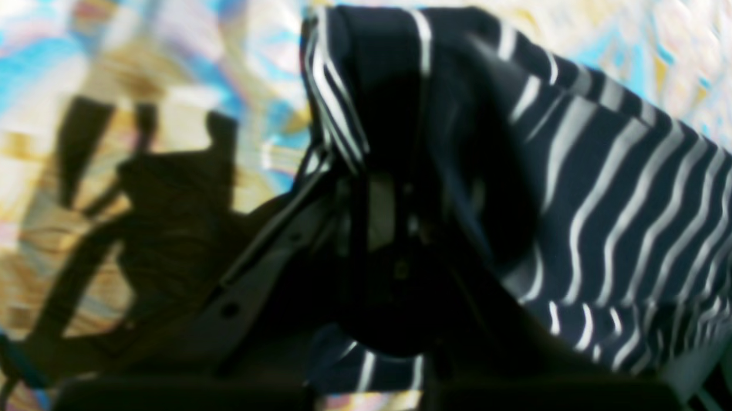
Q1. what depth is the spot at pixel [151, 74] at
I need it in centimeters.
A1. Around 9.1 centimeters

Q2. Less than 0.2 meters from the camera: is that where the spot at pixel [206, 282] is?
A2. Yes

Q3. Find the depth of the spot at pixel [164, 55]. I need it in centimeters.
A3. Around 9.0 centimeters

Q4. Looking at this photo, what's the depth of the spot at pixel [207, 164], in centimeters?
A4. Around 10.3 centimeters

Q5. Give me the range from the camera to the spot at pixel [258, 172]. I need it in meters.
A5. Around 0.109 meters

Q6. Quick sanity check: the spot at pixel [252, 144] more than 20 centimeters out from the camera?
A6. No

